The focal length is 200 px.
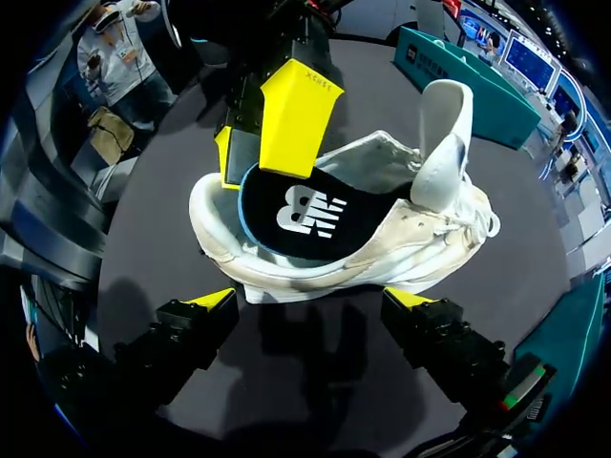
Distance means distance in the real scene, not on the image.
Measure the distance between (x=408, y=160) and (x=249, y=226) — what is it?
106 millimetres

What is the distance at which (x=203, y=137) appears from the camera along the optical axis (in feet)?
0.92

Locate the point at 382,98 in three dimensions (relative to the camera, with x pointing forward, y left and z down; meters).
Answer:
(0.332, -0.144, -0.241)

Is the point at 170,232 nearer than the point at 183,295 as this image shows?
No

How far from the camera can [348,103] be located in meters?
0.32

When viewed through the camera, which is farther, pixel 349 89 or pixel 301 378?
pixel 349 89

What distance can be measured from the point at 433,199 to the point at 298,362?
0.559ft

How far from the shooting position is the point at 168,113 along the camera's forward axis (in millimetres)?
335

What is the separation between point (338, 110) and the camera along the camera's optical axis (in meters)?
0.31

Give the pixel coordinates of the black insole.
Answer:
(305, 215)

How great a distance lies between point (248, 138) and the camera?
105 millimetres

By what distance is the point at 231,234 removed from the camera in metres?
0.10

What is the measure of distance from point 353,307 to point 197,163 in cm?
27.6

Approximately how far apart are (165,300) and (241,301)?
0.10 m

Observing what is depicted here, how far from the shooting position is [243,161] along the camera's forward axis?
4.06 inches

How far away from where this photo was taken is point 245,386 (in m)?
0.14

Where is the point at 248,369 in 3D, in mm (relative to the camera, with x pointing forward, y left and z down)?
(146, 58, 142)

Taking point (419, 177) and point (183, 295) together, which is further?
point (183, 295)
